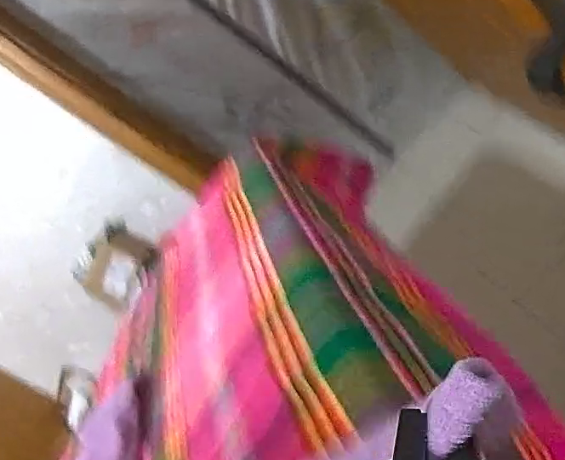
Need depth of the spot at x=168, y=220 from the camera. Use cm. 161.8
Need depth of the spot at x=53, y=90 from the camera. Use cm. 141.1
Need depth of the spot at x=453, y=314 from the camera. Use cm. 39.7
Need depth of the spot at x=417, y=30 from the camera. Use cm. 167.3
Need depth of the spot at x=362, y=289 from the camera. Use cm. 33.9
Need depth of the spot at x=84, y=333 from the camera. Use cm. 172.6
